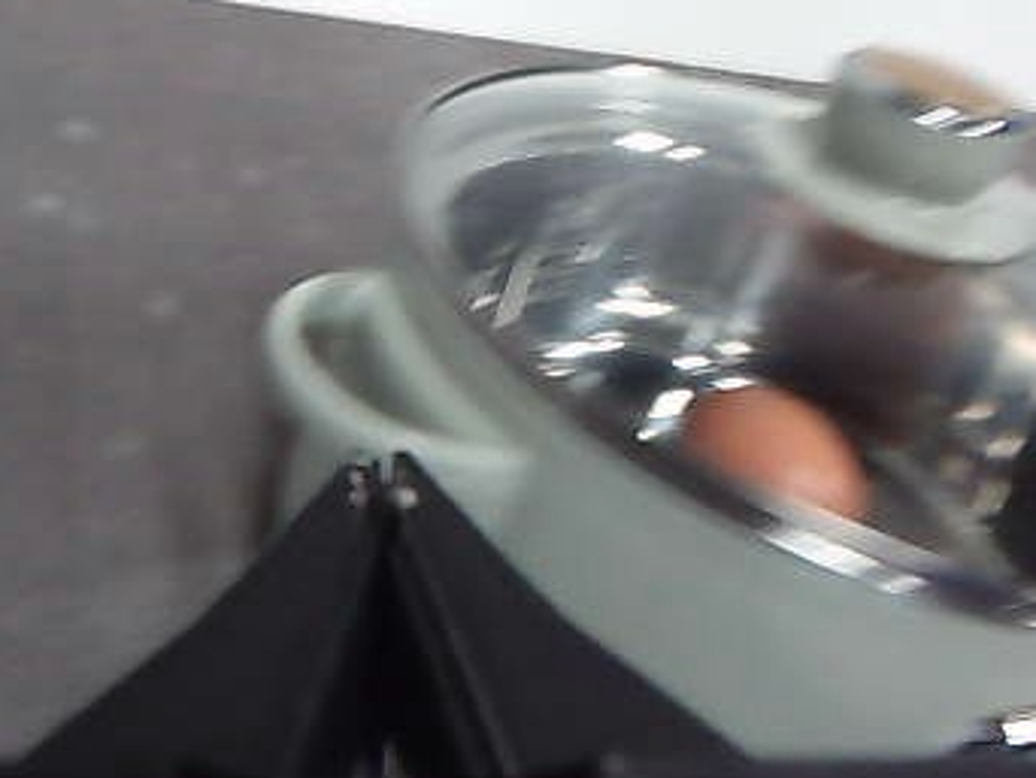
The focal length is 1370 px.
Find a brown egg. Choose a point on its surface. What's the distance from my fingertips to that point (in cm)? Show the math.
Where the fingertips would meet: pixel (379, 497), depth: about 13.3 cm
Brown egg: pixel (780, 449), depth: about 37.2 cm
Ahead = object depth - fingertip depth = 37.2 - 13.3 = 23.9 cm
Right of the fingertips: about 10.8 cm
Down from the fingertips: about 3.5 cm
Total distance = sqrt(ahead^2 + right^2 + down^2) = sqrt(23.9^2 + 10.8^2 + 3.5^2) = 26.5 cm
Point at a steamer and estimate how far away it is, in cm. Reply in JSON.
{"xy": [601, 525], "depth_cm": 27.2}
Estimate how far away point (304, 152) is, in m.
0.672
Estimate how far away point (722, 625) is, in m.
0.264
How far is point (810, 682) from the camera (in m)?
0.262
